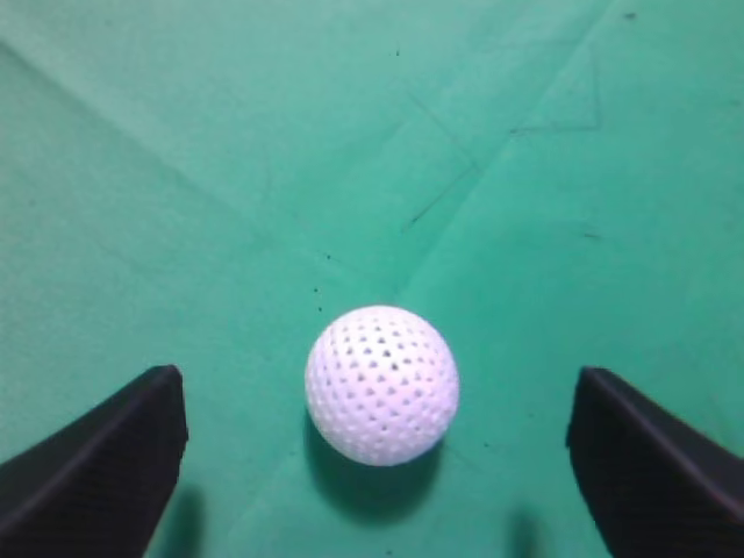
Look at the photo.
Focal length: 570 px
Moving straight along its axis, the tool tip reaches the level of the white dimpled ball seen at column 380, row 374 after 0.5 inches.
